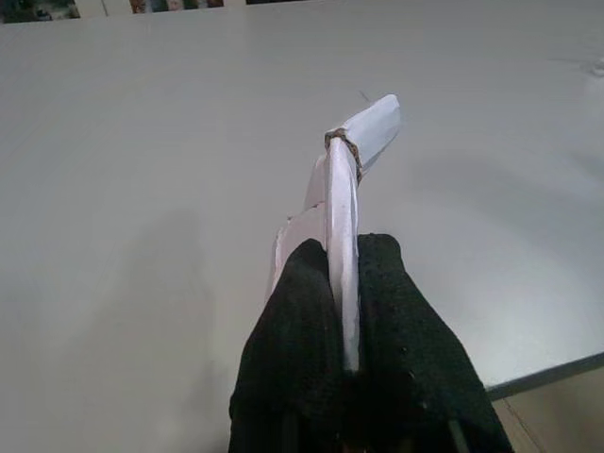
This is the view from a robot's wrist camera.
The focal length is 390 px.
[INFO] which farther the spot at pixel 98,290 or the spot at pixel 142,424: the spot at pixel 98,290
[INFO] distance from camera to the spot at pixel 233,267: 226mm
[INFO] the spot at pixel 348,241 / the spot at pixel 233,267 distance: 157mm
[INFO] measured depth of the spot at pixel 208,201: 275mm
[INFO] camera depth of the spot at pixel 348,241: 79mm
[INFO] the spot at pixel 556,229 z distance from camera: 251mm
[INFO] the spot at pixel 496,338 z-depth: 196mm
[INFO] distance the spot at pixel 98,290 to the spot at pixel 496,338: 217mm
